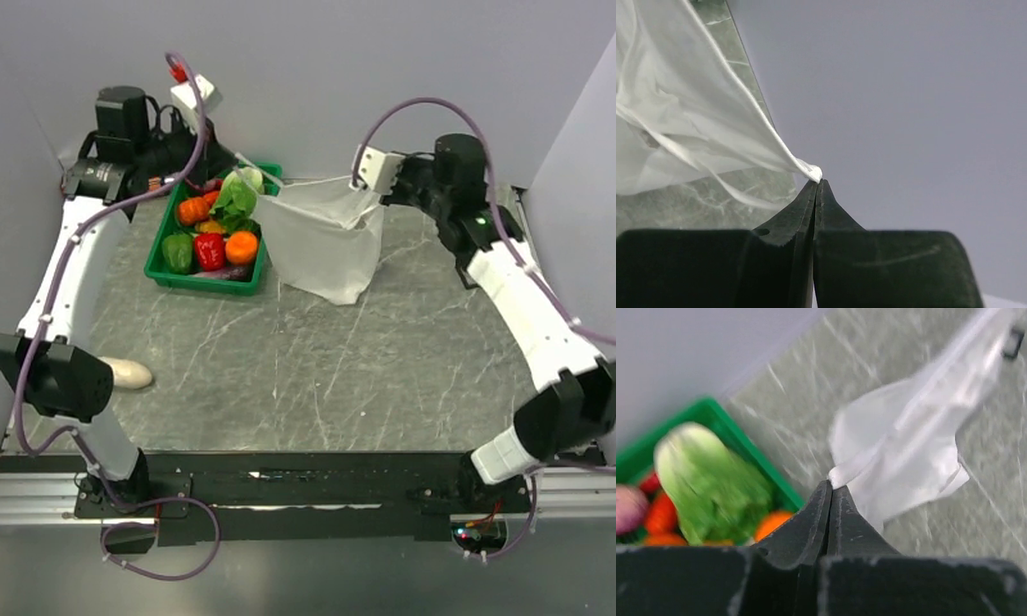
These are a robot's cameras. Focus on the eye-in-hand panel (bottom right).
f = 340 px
What is the Euclidean distance between the surface at <617, 503> and the surface at <619, 476>? Use inches. -> 2.2
Estimate the distance from the camera to the surface at <704, 408>. Use inches. -> 21.2
Farther one, the brooch at <1013, 343> or the surface at <737, 502>? -> brooch at <1013, 343>
